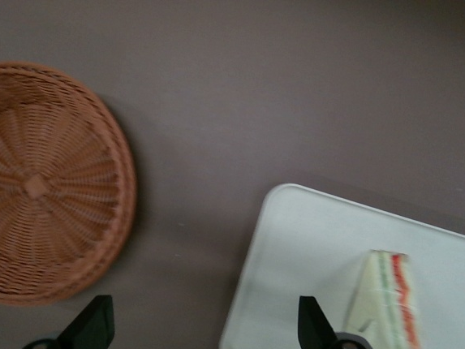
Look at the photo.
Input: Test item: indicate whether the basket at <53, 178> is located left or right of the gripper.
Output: left
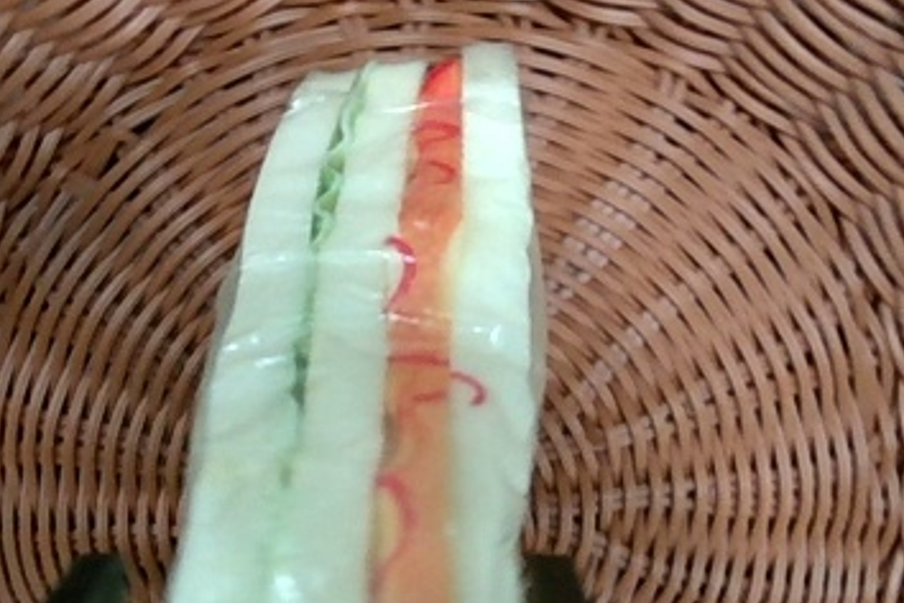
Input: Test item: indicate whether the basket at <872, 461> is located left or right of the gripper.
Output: right
